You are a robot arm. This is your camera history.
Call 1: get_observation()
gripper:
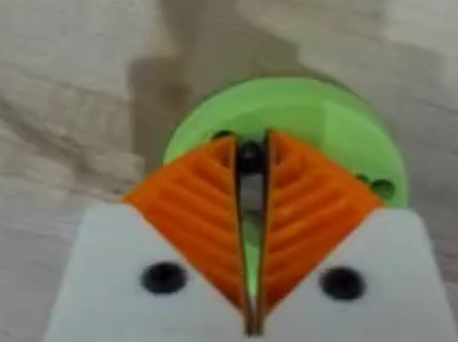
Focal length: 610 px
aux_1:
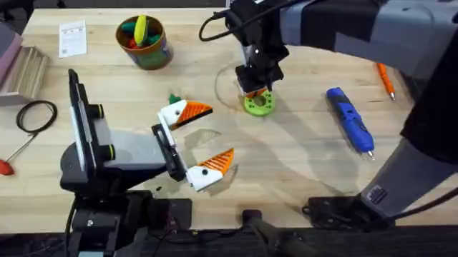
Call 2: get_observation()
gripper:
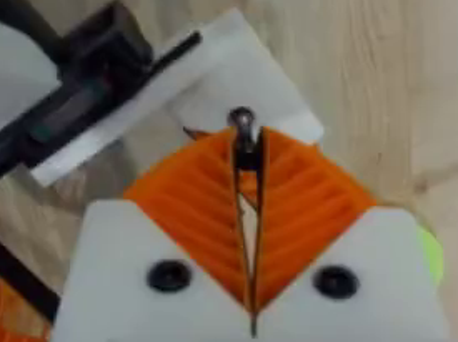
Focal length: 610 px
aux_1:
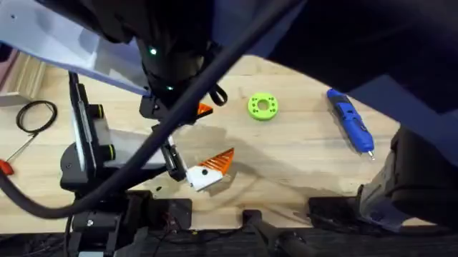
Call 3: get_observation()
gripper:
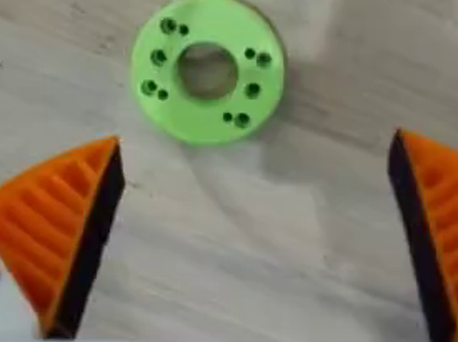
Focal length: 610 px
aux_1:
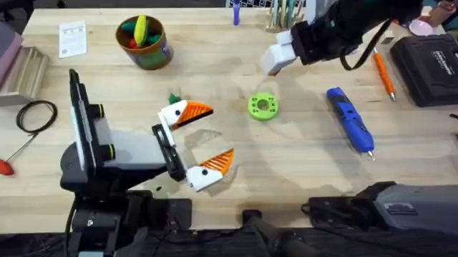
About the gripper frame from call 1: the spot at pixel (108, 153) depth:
22.6 cm
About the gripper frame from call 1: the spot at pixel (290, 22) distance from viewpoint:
19.8 cm
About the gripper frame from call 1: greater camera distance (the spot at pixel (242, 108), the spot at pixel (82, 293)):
the spot at pixel (242, 108)
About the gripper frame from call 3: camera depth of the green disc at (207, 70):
36.0 cm
